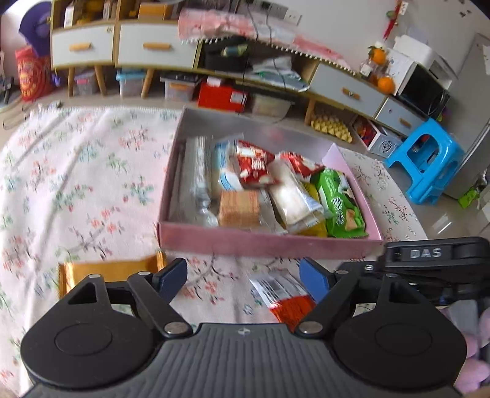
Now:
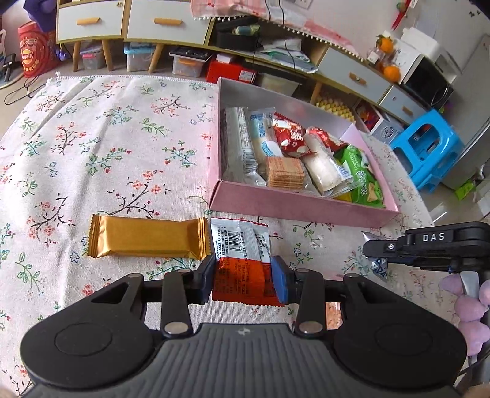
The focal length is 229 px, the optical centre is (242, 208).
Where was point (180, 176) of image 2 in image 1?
[136, 214]
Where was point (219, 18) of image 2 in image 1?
[206, 41]
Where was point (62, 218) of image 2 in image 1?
[30, 253]
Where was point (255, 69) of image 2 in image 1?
[246, 91]
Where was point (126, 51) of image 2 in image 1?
[118, 76]
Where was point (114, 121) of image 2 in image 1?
[82, 157]
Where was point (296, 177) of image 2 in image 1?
[249, 213]
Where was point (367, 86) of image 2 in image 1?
[361, 100]
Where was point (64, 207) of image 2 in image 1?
[32, 242]
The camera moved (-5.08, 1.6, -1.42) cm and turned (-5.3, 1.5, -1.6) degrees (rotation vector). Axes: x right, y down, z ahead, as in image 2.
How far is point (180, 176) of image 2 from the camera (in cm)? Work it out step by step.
Same point in image 1: (136, 214)
Lens distortion: too large to triangulate
Depth by eye ≈ 22.8 cm
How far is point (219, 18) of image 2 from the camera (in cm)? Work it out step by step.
Same point in image 1: (206, 41)
Lens distortion: too large to triangulate
Depth by eye ≈ 69.8 cm
